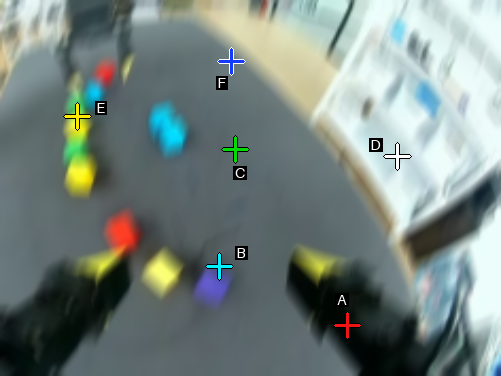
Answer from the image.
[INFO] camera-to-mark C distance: 35.5 centimeters
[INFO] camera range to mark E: 25.7 centimeters
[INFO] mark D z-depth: 155.1 centimeters
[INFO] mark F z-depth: 50.1 centimeters
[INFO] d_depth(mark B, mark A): 20.0 centimeters
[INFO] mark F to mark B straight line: 48.7 centimeters
